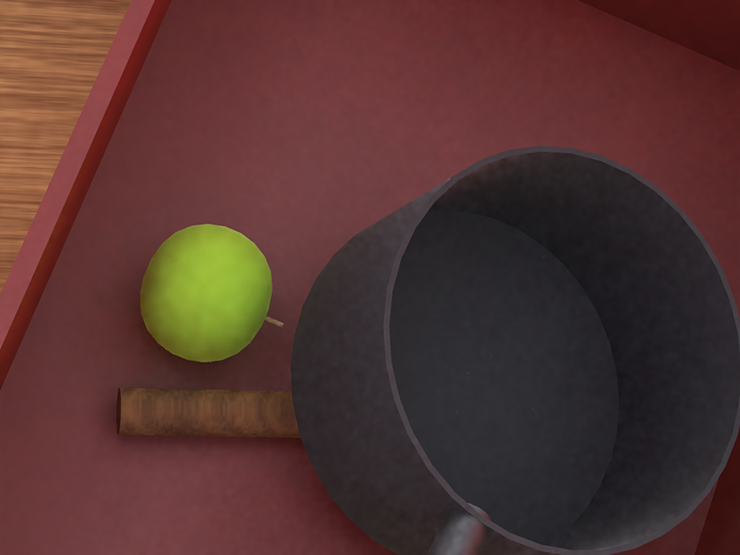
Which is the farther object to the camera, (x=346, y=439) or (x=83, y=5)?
(x=83, y=5)

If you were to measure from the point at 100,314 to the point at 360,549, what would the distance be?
0.611ft

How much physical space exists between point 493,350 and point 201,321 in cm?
15.8

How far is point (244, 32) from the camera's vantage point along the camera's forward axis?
1267 millimetres

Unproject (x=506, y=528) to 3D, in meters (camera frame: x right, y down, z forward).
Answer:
(0.071, 0.130, 1.178)

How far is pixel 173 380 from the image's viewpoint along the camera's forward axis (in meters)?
1.205

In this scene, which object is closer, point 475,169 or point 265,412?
point 475,169

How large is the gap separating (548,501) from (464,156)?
20.7 centimetres

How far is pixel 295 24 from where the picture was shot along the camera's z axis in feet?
4.183

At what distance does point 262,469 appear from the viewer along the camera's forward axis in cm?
120.2

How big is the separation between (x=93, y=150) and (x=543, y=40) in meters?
0.316

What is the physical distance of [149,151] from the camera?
123.7 centimetres

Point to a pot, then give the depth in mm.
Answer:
(521, 363), 1202 mm

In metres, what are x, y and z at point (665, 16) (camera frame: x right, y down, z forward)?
(0.169, -0.149, 1.296)

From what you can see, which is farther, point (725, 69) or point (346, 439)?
point (725, 69)

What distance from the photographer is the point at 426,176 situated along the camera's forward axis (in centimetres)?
126.6

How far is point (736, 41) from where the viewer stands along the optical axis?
1.294 meters

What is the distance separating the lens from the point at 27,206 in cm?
121.8
